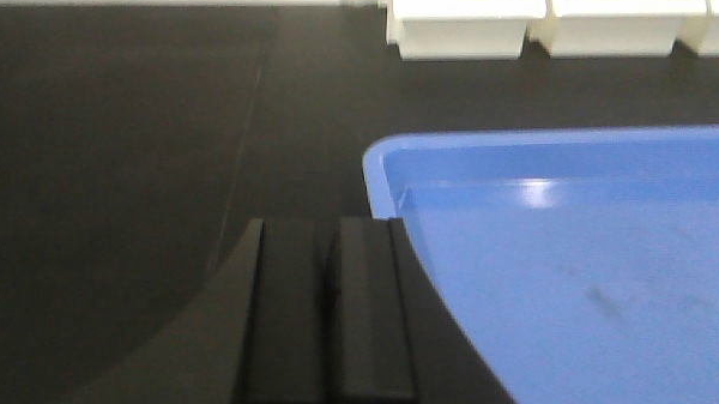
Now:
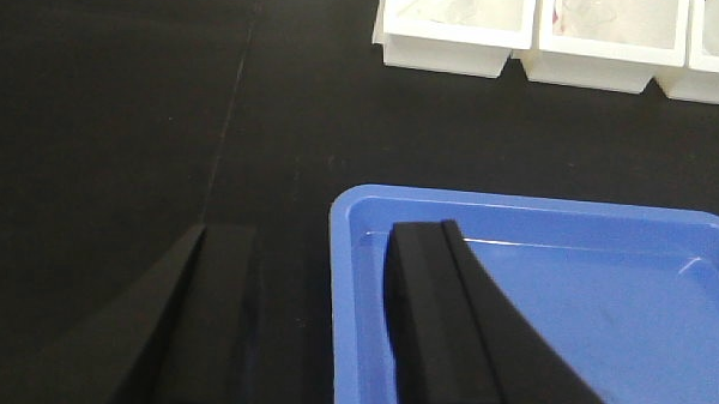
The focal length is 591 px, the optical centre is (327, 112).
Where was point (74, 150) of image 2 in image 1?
[98, 152]
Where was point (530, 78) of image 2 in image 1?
[552, 55]
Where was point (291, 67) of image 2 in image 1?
[309, 69]
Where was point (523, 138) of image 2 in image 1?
[555, 99]
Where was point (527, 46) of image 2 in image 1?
[543, 13]
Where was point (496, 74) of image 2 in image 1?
[516, 55]
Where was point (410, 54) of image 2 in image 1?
[427, 44]
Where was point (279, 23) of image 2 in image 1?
[293, 38]
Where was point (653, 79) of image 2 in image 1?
[678, 40]
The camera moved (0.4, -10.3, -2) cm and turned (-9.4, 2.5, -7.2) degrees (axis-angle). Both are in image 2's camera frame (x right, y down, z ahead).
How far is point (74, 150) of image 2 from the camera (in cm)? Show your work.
In image 1: (98, 152)
Lens distortion: small
Without the rotation = (98, 152) rotated by (9.4, -2.5, 7.2) degrees = (69, 23)
Parallax in y = 23 - 150 = -127 px
Pixels from centre = 23 - 112 = -89 px
Depth = (focal length * move down - pixels from centre * move ahead) / parallax = (591 * (-10.3) - (-89) * (-2)) / (-127) = (-6087.3 - 178) / (-127) = -6265.3 / (-127) = 49.3 cm
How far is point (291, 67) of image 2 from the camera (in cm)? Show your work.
In image 1: (309, 69)
Lens distortion: small
Without the rotation = (309, 69) rotated by (9.4, -2.5, 7.2) degrees = (294, -34)
Parallax in y = -34 - 67 = -101 px
Pixels from centre = -34 - 112 = -146 px
Depth = (focal length * move down - pixels from centre * move ahead) / parallax = (591 * (-10.3) - (-146) * (-2)) / (-101) = (-6087.3 - 292) / (-101) = -6379.3 / (-101) = 63.2 cm
